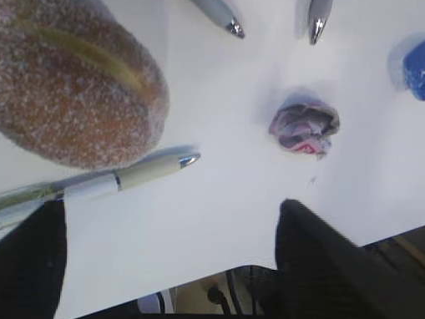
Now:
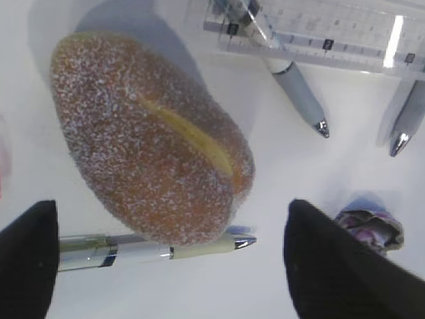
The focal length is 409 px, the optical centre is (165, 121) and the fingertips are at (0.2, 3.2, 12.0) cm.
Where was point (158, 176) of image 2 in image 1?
[52, 97]
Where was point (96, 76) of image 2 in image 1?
out of view
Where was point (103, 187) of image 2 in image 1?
[3, 121]
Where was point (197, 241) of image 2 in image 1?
[120, 158]
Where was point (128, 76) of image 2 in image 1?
out of view
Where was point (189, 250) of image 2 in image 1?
[133, 177]
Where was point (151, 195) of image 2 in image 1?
[52, 118]
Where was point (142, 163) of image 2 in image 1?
[32, 86]
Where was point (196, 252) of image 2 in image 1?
[143, 178]
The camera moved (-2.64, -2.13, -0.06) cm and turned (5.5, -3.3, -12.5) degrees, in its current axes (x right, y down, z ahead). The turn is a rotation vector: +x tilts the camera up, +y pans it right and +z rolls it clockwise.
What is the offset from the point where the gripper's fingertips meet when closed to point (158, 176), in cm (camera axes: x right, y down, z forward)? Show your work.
In image 1: (52, 97)
Lens distortion: small
With the camera's turn undone = (52, 97) rotated by (-5.5, 3.3, 12.5) degrees = (81, 115)
Shift in x = 81 − 158 = -77 px
Pixels from centre = 81 − 165 = -84 px
Depth = (focal length × move right − pixels from centre × move ahead) / shift = (409 × (-2.64) − (-84) × (-0.06)) / (-77) = (-1079.76 − 5.04) / (-77) = -1084.8 / (-77) = 14.1 cm
Right of the camera = (x − centre x) × depth / focal length = (158 − 165) × 14.1 / 409 = -0.2 cm
Down from the camera = (y − centre y) × depth / focal length = (176 − 121) × 14.1 / 409 = 1.9 cm
From the fingertips = (right, down, depth) − fingertips = (-0.2, 1.9, 14.1) − (0.2, 3.2, 12.0) = (-0.4, -1.3, 2.1) cm
Would the fingertips close on that exact spot? no
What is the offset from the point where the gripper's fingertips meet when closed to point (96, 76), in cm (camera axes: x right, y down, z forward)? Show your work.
In image 1: out of view, so can't triangulate
Depth ≈ 14.7 cm
Right of the camera = (x − centre x) × depth / focal length = (96 − 165) × 14.7 / 409 = -2.5 cm
Down from the camera = (y − centre y) × depth / focal length = (76 − 121) × 14.7 / 409 = -1.6 cm
From the fingertips = (right, down, depth) − fingertips = (-2.5, -1.6, 14.7) − (0.2, 3.2, 12.0) = (-2.7, -4.8, 2.7) cm
Would the fingertips close on that exact spot? no
